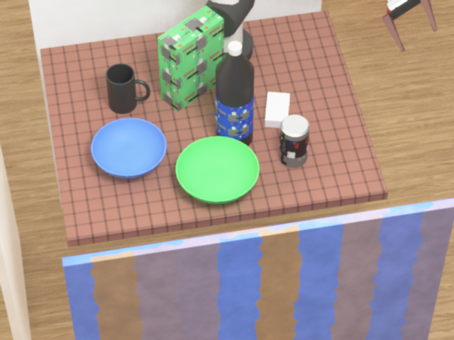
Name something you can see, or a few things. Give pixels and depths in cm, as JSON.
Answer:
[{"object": "bowl", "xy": [128, 147], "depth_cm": 321.3}]

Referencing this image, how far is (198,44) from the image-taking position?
3177mm

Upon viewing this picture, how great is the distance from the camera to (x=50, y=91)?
333.1cm

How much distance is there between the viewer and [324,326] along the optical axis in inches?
113.69

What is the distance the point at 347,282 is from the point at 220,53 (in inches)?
29.92

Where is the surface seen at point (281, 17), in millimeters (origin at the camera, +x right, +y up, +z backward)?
(141, 391, -3489)

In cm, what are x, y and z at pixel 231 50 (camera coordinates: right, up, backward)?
(1.0, 26.2, -298.9)

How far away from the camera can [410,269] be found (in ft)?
9.104

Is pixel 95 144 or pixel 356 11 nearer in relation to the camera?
pixel 95 144

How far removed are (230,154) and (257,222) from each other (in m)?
0.917

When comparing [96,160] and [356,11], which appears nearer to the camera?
[96,160]

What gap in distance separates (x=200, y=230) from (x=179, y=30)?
1024 mm

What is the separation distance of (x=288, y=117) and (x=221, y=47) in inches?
10.63

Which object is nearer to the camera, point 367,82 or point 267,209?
point 267,209

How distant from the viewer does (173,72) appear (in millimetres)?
3189

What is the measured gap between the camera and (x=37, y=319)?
3860 millimetres

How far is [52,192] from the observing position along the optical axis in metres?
4.143

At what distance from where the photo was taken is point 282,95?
3285 mm
